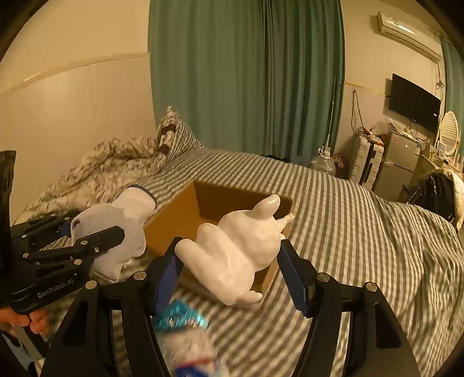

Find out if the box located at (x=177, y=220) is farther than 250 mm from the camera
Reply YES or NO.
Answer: YES
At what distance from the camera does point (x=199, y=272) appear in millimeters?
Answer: 91
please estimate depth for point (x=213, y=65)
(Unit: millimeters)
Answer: 1033
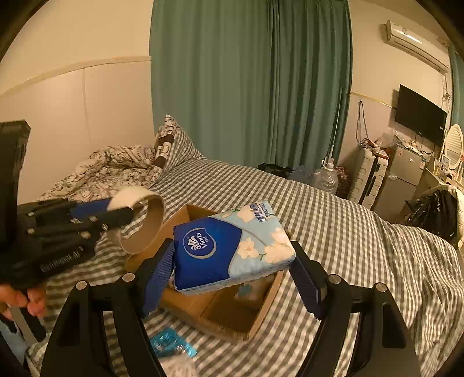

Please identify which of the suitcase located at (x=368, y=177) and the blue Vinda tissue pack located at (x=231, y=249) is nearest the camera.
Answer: blue Vinda tissue pack
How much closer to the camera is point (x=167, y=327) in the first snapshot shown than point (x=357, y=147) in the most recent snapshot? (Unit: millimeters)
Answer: 1363
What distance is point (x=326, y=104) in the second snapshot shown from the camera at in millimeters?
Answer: 1634
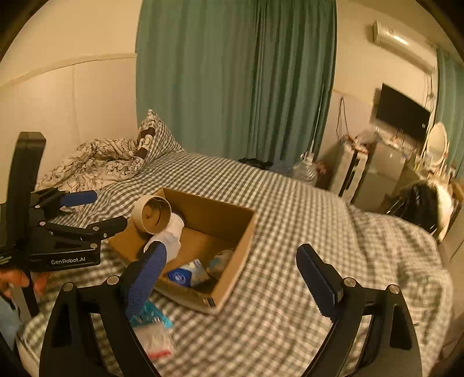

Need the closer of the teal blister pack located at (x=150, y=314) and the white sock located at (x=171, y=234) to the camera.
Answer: teal blister pack
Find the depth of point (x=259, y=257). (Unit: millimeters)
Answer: 360
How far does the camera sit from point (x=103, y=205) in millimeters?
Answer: 412
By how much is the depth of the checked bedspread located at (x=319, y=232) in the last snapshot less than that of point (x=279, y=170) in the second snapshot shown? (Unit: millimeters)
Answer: 1727
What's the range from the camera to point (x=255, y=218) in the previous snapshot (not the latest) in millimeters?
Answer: 118
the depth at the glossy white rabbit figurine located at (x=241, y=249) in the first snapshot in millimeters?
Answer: 99
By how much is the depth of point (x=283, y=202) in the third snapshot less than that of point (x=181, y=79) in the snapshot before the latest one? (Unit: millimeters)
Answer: 342
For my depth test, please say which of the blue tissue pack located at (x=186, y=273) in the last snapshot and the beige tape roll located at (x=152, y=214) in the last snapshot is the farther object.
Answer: beige tape roll
